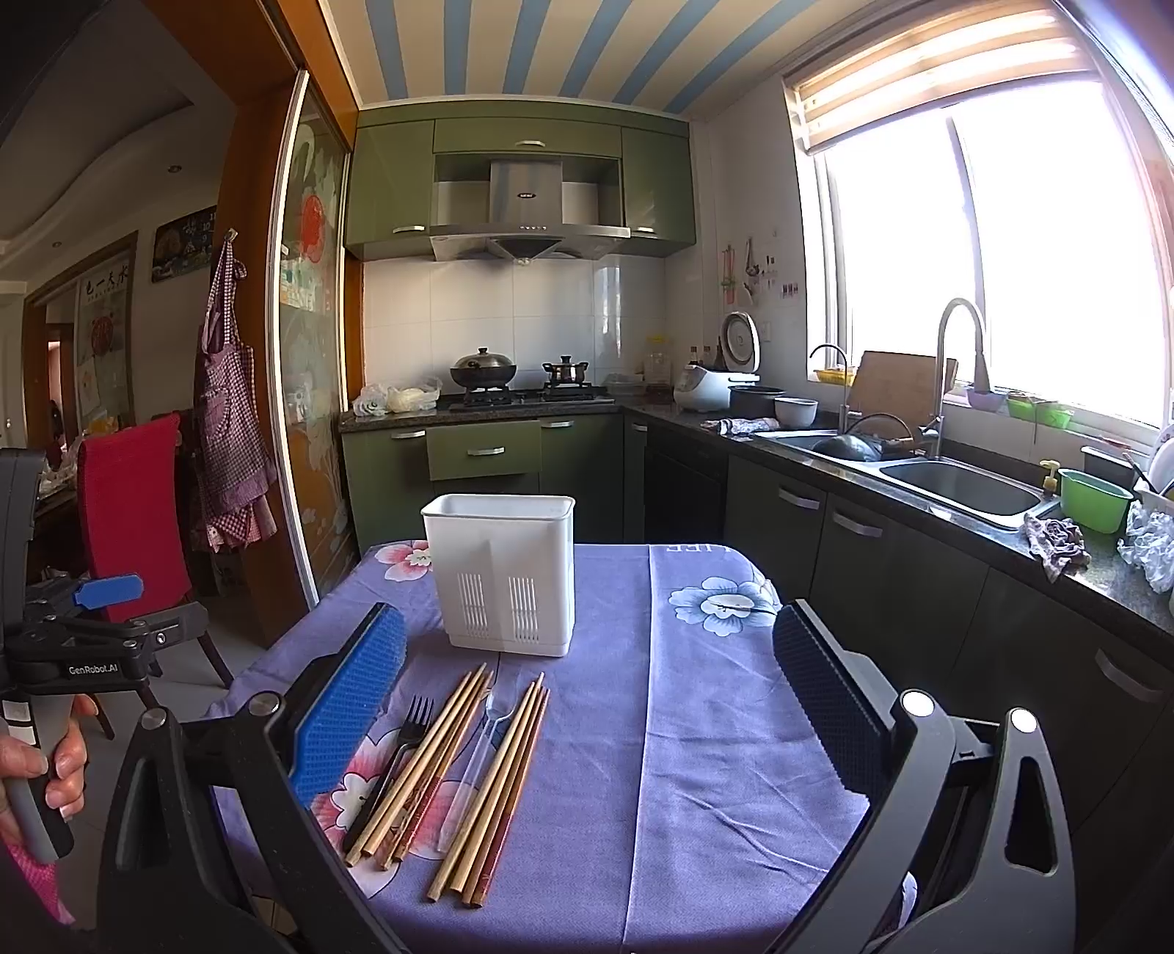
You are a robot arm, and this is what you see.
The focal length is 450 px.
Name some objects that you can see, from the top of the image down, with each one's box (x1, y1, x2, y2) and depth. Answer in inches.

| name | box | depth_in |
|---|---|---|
| stainless steel range hood | [429, 159, 630, 261] | 75.2 |
| checkered apron | [195, 240, 276, 550] | 43.1 |
| white rice cooker | [674, 311, 759, 412] | 64.3 |
| black wok | [450, 347, 517, 389] | 78.1 |
| wooden cutting board | [849, 351, 958, 437] | 43.1 |
| wooden chopstick | [346, 664, 485, 865] | 9.1 |
| clear plastic spoon | [437, 666, 520, 853] | 14.7 |
| wooden chopstick | [450, 677, 542, 892] | 9.1 |
| wooden chopstick | [380, 682, 488, 870] | 11.6 |
| black fork | [341, 696, 433, 855] | 12.9 |

